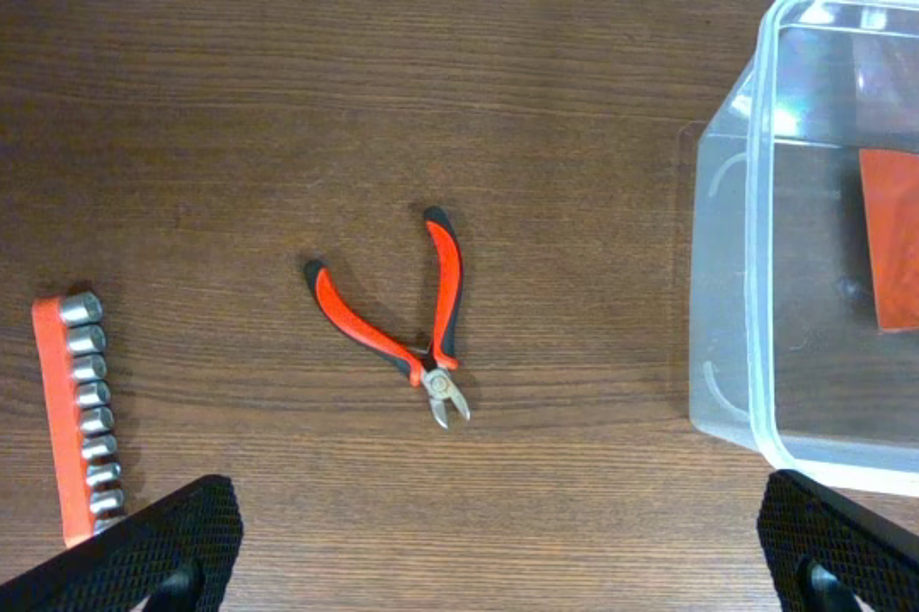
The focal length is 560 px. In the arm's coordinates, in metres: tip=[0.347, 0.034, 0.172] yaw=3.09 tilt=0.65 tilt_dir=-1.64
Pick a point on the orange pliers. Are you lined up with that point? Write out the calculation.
Orange pliers: at (428, 364)
Where the gripper would land if lowered vertically: (497, 445)
Error right in the image ≈ -0.035 m
Error up in the image ≈ 0.039 m
Image right, in the arm's axes = (cos(yaw), sin(yaw)) = (cos(3.09), sin(3.09)) = (-0.999, 0.052)
Image up, in the arm's axes = (-sin(yaw), cos(yaw)) = (-0.052, -0.999)
Move = error right * image right + error up * image up = -0.035 * (-0.999, 0.052) + 0.039 * (-0.052, -0.999) = (0.033, -0.041) m
Goal = tip + move = (0.347, 0.034) + (0.033, -0.041) = (0.380, -0.007) m
Length of the move = sqrt(0.033^2 + (-0.041)^2) = 0.053 m
Lined up (within 0.02 m)? 0.053 >= 0.02, so no
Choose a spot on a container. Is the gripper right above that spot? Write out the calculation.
Container: at (867, 408)
Where the gripper would land if lowered vertically: (497, 445)
Error right in the image ≈ 0.190 m
Error up in the image ≈ 0.019 m
Image right, in the arm's axes = (cos(yaw), sin(yaw)) = (cos(3.09), sin(3.09)) = (-0.999, 0.052)
Image up, in the arm's axes = (-sin(yaw), cos(yaw)) = (-0.052, -0.999)
Move = error right * image right + error up * image up = 0.190 * (-0.999, 0.052) + 0.019 * (-0.052, -0.999) = (-0.191, -0.009) m
Goal = tip + move = (0.347, 0.034) + (-0.191, -0.009) = (0.156, 0.025) m
Length of the move = sqrt((-0.191)^2 + (-0.009)^2) = 0.191 m
Lined up (within 0.02 m)? 0.191 >= 0.02, so no
